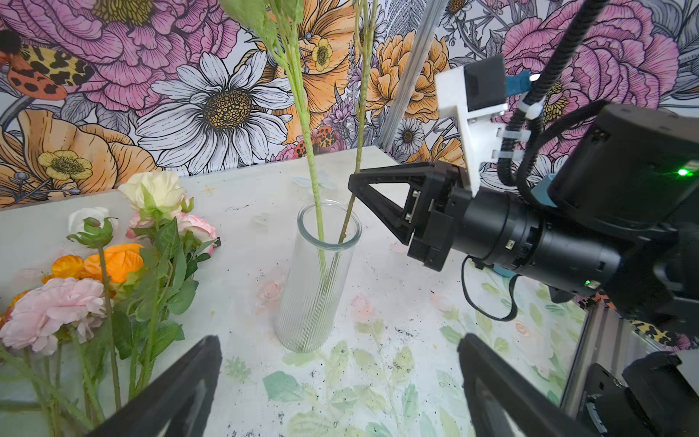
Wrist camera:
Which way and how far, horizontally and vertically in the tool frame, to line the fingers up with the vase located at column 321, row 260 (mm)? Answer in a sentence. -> The in-plane displacement from the gripper axis to the vase located at column 321, row 260 amounts to 16 millimeters left and 61 millimeters down.
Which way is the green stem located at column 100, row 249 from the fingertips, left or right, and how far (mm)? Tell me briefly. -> Maybe 322 millimeters left.
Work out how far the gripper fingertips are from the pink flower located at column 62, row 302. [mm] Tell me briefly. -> Estimated at 341 millimeters.
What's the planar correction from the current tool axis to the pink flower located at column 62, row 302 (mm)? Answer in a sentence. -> The gripper should go 293 millimeters left and 111 millimeters down.
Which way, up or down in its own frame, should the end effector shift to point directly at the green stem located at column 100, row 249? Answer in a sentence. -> To aim directly at the green stem located at column 100, row 249, the end effector must shift, in its own frame, down.
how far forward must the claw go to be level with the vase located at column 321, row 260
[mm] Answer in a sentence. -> It's 133 millimeters.
